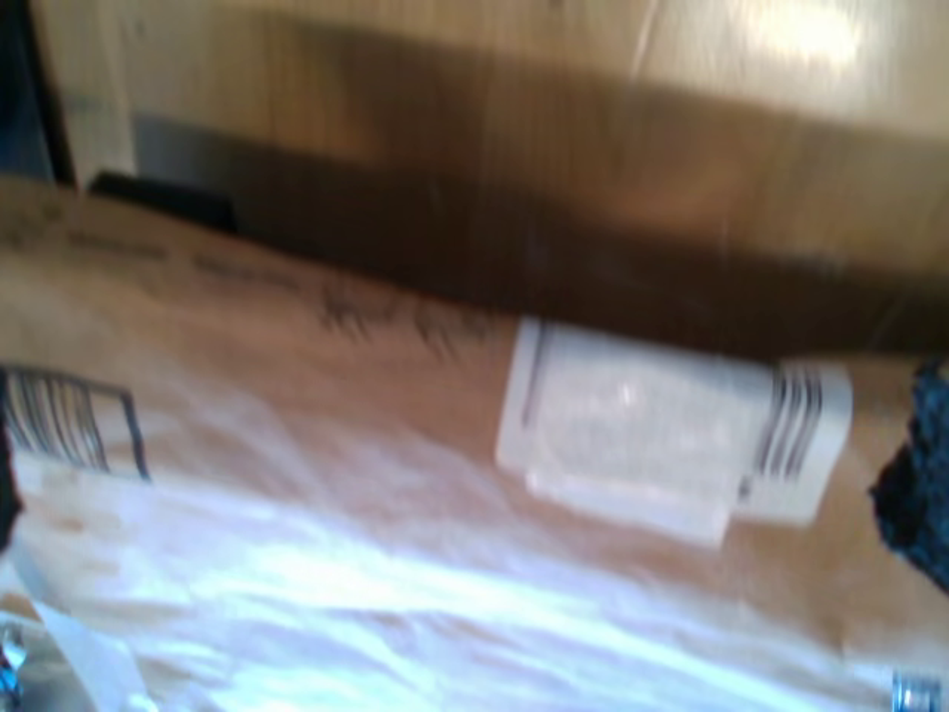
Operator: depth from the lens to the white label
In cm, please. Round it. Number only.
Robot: 21
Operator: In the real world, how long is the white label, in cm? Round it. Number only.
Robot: 8
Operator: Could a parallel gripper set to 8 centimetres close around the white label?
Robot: yep
